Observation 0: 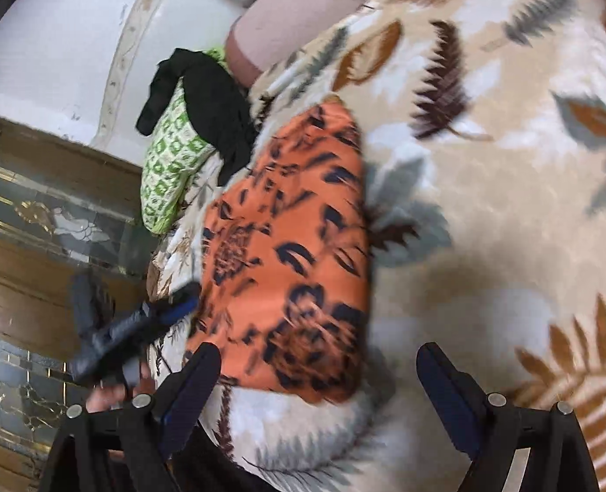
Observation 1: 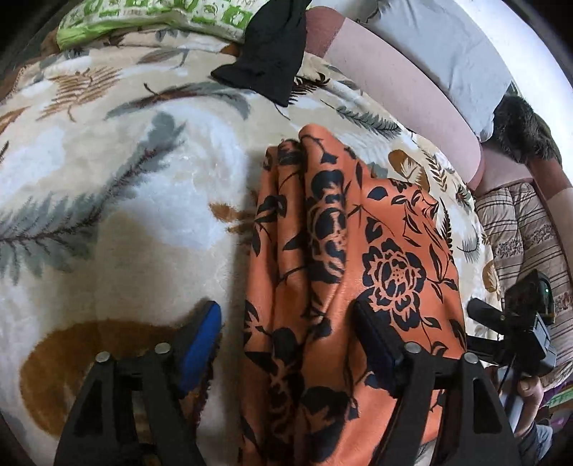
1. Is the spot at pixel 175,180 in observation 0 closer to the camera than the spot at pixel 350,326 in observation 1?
no
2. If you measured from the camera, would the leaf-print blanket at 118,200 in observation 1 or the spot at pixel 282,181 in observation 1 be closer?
the leaf-print blanket at 118,200 in observation 1
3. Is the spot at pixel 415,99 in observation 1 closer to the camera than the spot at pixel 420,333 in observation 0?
no
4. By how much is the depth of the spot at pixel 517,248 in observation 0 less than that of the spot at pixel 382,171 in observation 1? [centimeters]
18.4 cm
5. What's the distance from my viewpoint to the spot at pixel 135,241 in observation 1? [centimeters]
approx. 9.3 cm
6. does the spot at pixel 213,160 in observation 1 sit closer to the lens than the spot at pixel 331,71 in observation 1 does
yes
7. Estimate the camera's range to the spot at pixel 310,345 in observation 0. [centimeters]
approx. 15.9 cm
